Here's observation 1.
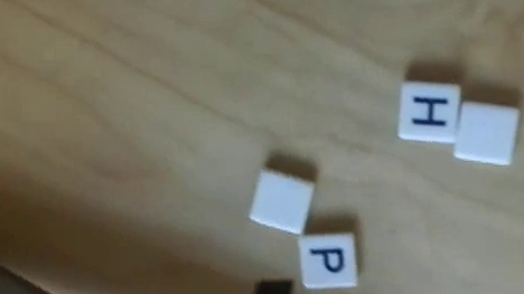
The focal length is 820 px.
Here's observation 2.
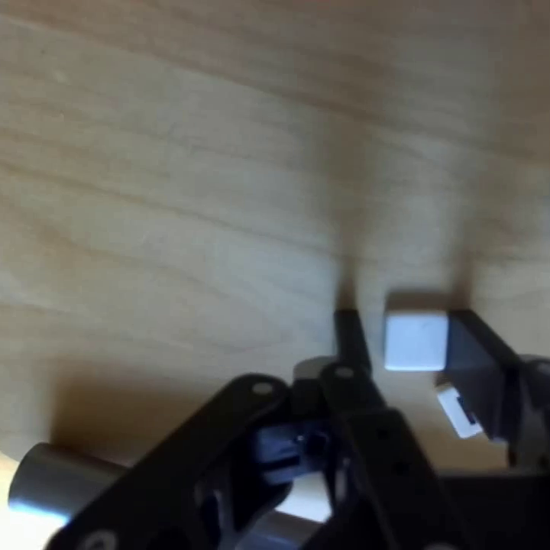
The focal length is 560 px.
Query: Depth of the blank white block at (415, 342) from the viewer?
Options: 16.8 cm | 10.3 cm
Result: 16.8 cm
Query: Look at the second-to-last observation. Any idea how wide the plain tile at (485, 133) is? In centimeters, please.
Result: 1.9 cm
